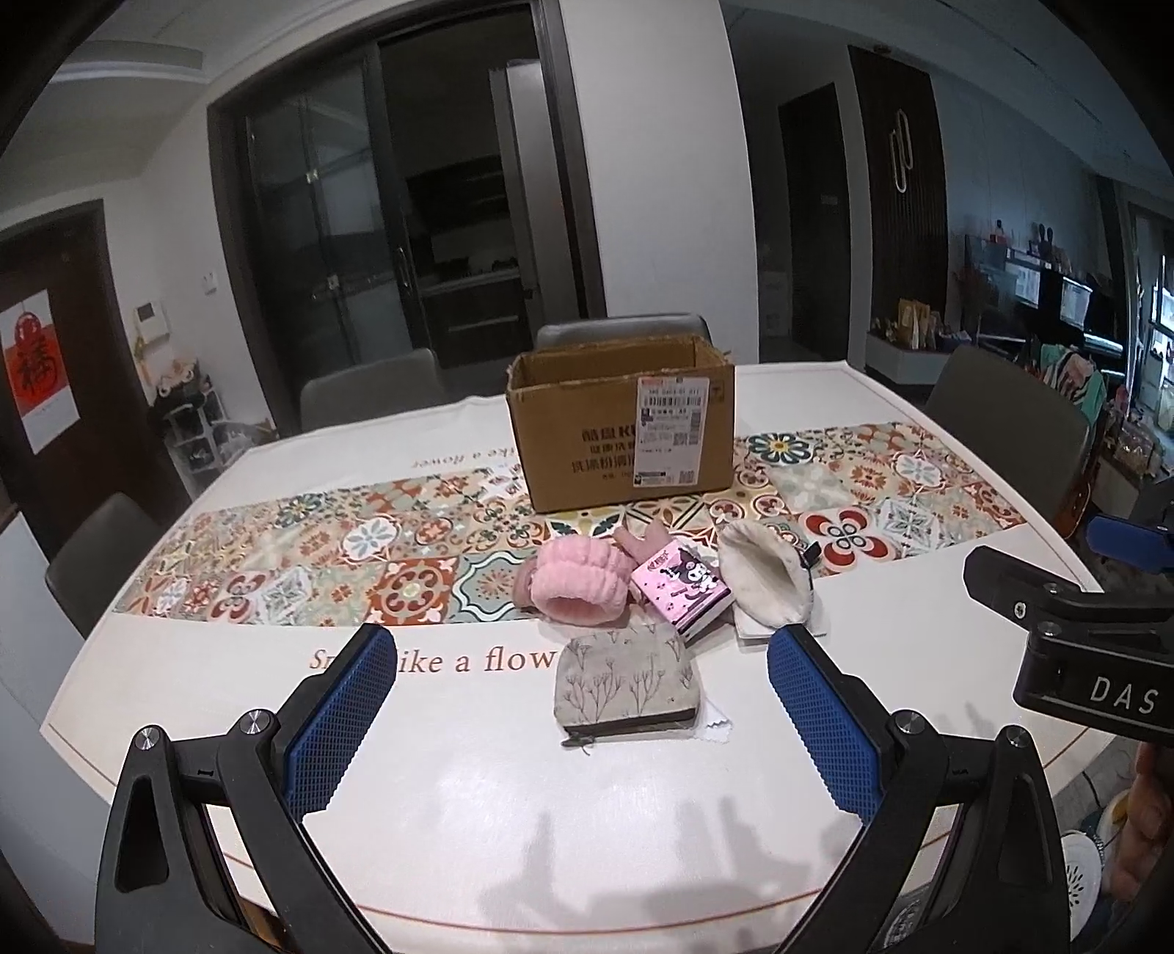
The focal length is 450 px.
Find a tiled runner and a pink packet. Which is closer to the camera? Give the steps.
Tiled runner: pixel (331, 558), depth ≈ 49.7 cm
Pink packet: pixel (681, 589), depth ≈ 33.6 cm
Comparison: 33.6 < 49.7
Closer to the camera: pink packet
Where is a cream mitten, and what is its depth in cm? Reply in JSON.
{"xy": [767, 580], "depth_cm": 33.0}
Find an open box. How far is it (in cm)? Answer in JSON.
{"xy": [624, 426], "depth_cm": 45.3}
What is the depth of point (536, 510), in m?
0.509
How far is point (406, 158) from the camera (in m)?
2.665
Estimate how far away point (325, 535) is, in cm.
54.1
